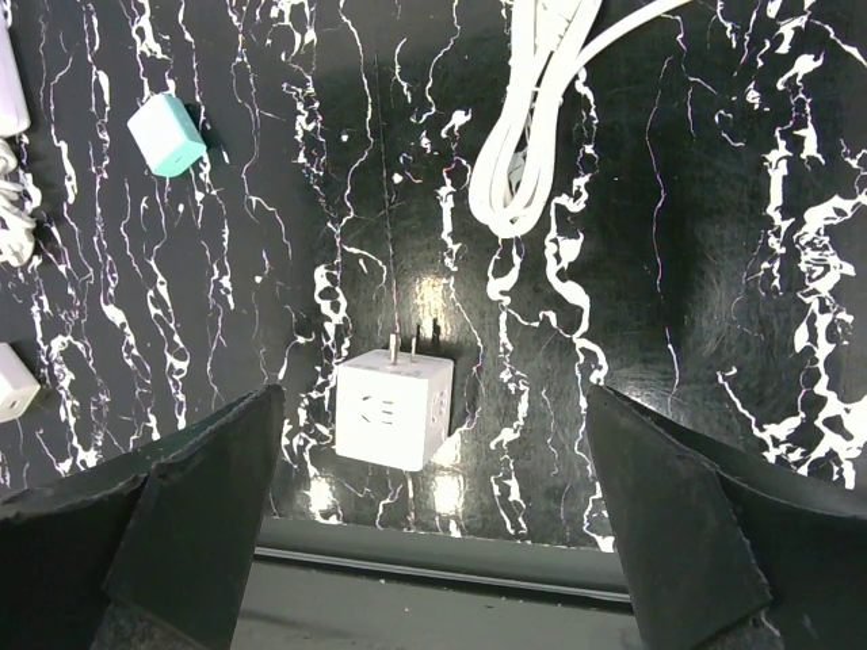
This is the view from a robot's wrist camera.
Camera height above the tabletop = 34cm
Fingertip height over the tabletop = 20cm
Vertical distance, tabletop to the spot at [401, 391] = 6cm
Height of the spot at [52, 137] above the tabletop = 0cm
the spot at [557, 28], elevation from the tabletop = 3cm
